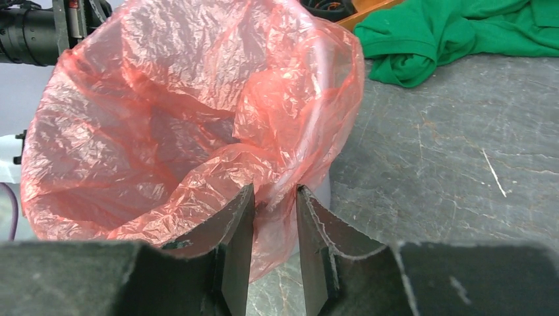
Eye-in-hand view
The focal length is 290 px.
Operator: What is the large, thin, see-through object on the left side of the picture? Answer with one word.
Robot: Bag
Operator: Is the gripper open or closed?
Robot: Mostly closed, with a narrow gap
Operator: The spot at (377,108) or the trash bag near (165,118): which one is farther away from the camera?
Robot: The spot at (377,108)
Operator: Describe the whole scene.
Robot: A thin, see-through red plastic bag is spread open over the left side of the view, with black gripper fingers at the bottom of the picture around its lower edge. A green cloth lies on a grey speckled surface at the top right. Some black equipment is partly visible in the top left corner.
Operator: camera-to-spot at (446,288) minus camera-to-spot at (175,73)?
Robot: Roughly -24.3 cm
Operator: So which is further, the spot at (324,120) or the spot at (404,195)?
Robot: The spot at (404,195)
